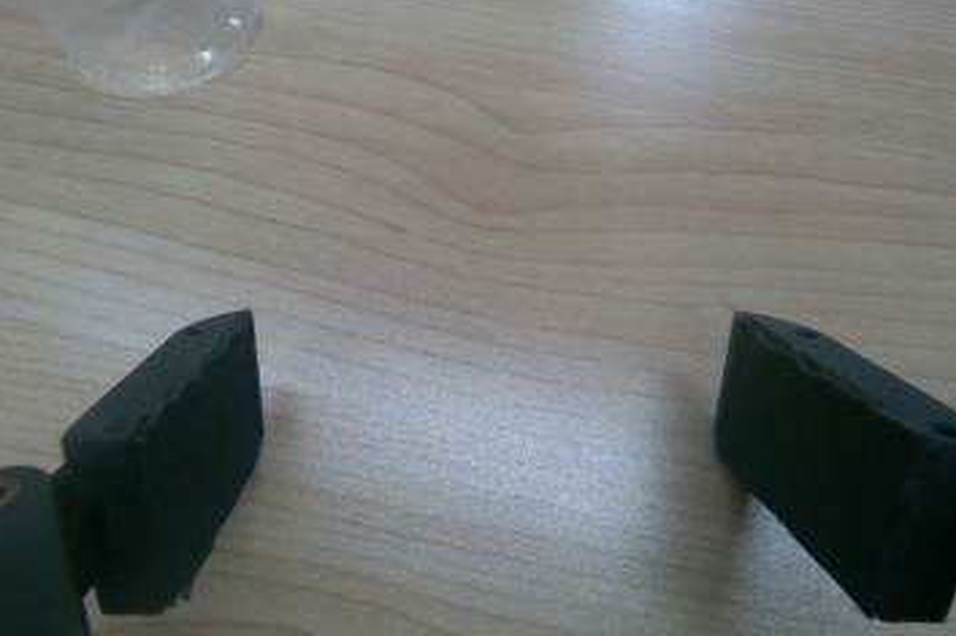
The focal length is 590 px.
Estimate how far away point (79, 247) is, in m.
0.12
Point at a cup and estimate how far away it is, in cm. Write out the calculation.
Pixel: (153, 39)
Opposite edges: (58, 41), (247, 41)
Size in pixels = 247 - 58 = 189 px
Physical size ≈ 5.0 cm
Depth = focal length × physical size / size in pixels = 590 × 5.0 / 189 = 15.6 cm
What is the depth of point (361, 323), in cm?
11.4
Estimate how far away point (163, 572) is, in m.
0.06
